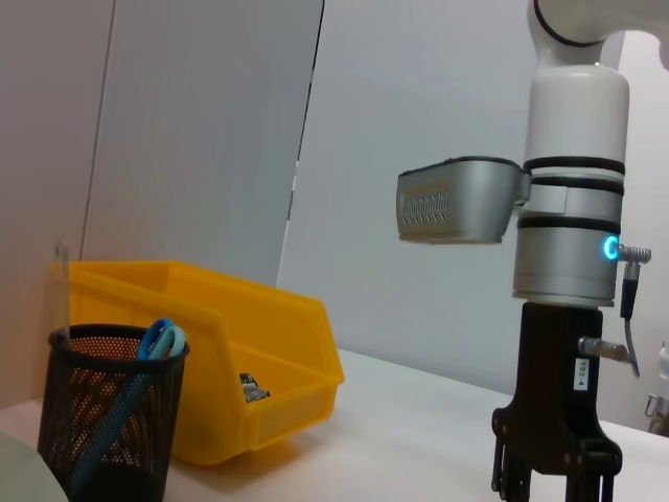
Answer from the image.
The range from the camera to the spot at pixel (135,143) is 0.60m.
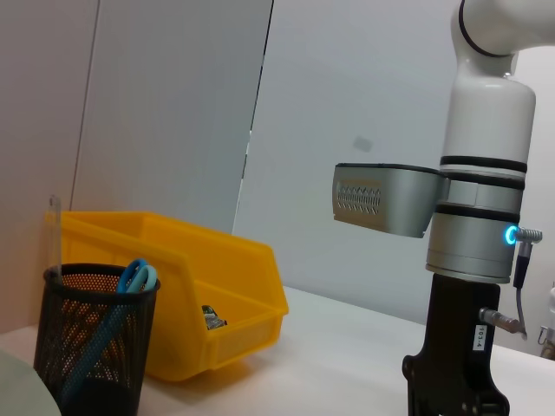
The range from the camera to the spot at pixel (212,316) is 0.50m.
